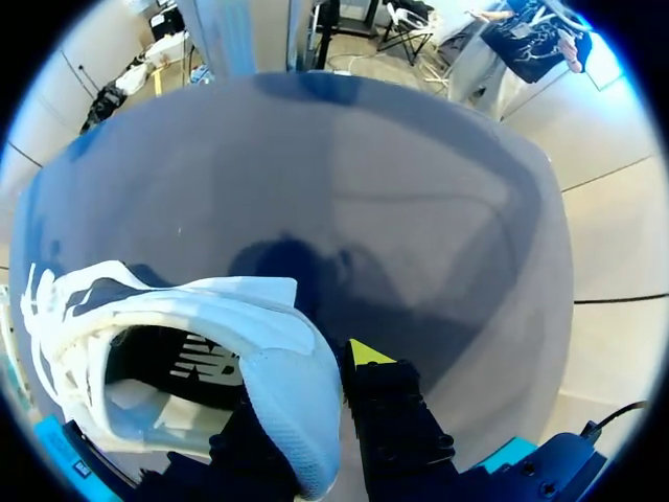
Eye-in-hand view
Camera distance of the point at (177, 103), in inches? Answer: 7.4
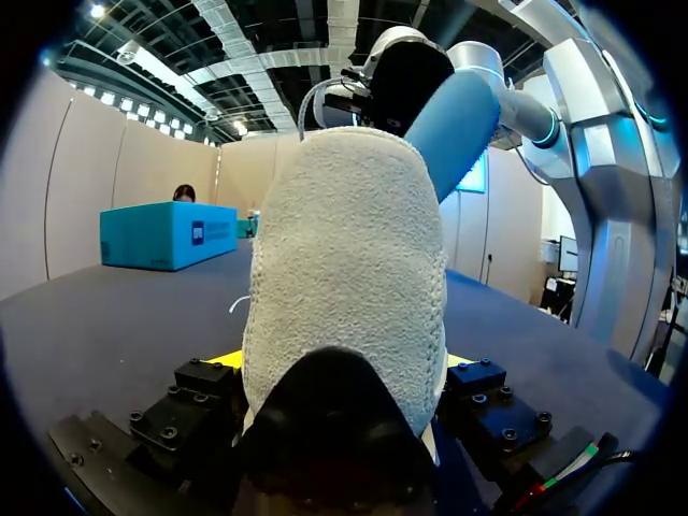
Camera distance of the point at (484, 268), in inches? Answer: 83.8
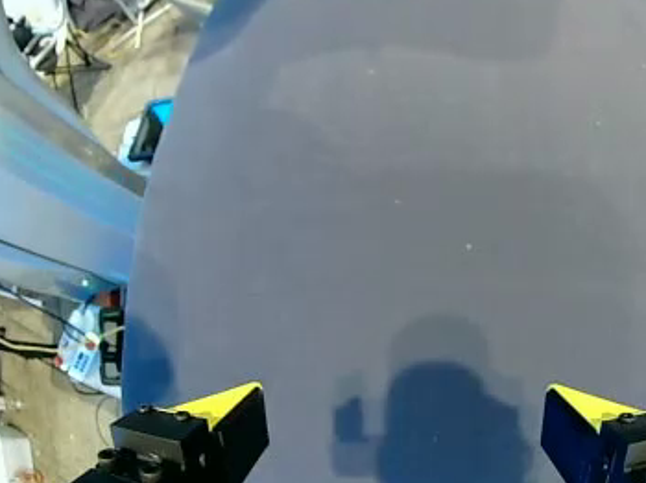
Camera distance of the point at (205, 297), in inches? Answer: 12.5
